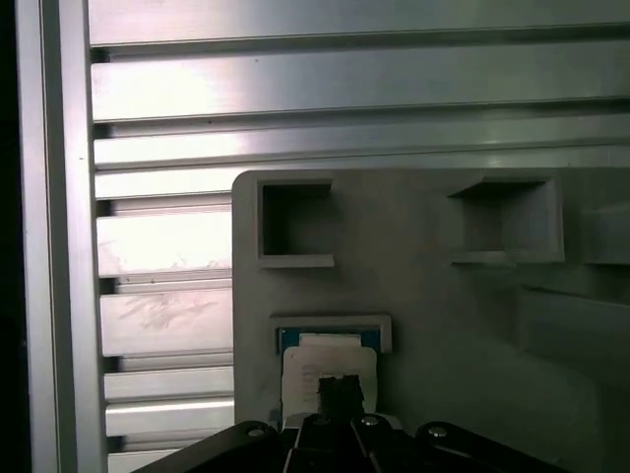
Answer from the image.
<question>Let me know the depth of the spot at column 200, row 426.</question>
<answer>19.6 cm</answer>
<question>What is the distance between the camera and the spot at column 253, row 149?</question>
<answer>20.1 cm</answer>
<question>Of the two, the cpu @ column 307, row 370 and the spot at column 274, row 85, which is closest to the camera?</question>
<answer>The cpu @ column 307, row 370</answer>
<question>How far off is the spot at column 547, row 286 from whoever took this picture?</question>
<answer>19.6 cm</answer>
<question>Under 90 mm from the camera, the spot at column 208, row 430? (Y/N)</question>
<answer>N</answer>
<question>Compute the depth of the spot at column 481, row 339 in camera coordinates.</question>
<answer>19.4 cm</answer>
